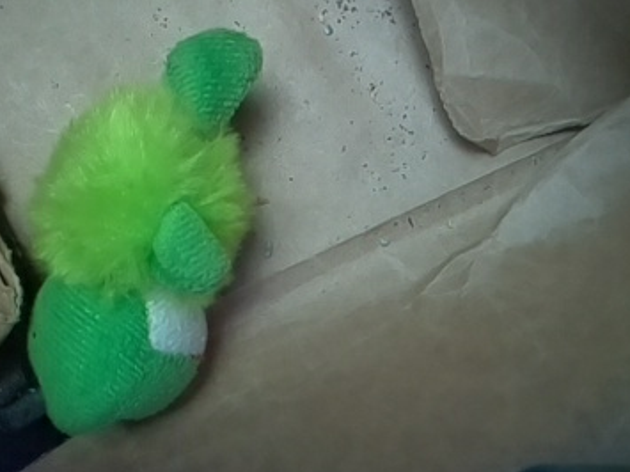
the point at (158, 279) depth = 3.9 in
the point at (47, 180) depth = 4.0 in
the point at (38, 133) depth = 5.0 in
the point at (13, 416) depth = 4.6 in
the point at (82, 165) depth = 3.9 in
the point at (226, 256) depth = 4.0 in
